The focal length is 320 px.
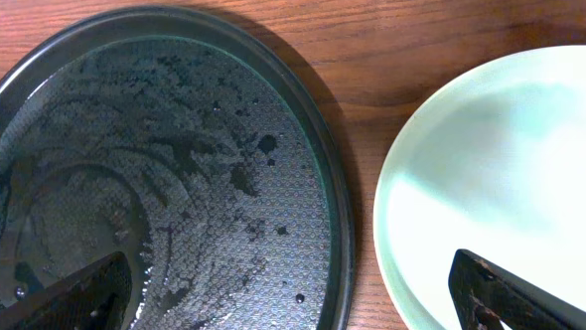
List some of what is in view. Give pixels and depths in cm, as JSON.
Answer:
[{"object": "pale mint plate", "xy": [495, 182], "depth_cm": 19.1}]

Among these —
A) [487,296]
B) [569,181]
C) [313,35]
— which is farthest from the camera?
[313,35]

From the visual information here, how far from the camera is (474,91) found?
18.5 centimetres

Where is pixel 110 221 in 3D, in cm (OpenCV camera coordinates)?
(-14.7, 4.5, 25.5)

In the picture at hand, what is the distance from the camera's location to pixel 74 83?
11.01 inches

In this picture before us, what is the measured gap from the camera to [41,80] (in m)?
0.285

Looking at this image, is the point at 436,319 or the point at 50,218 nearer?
the point at 436,319

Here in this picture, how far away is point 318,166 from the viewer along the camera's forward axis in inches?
8.58

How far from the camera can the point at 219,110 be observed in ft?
0.799

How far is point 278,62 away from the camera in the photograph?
22.4cm

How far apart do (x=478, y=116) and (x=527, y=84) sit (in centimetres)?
3.0

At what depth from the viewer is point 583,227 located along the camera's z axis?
17.8 centimetres

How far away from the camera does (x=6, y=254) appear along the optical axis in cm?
27.6

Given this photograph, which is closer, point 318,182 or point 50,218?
point 318,182

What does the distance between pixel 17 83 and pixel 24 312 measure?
31.2 centimetres

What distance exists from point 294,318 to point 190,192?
11.6 cm

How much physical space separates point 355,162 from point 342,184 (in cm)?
2.0

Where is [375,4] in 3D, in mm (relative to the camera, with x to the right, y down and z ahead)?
(59, -115, 229)
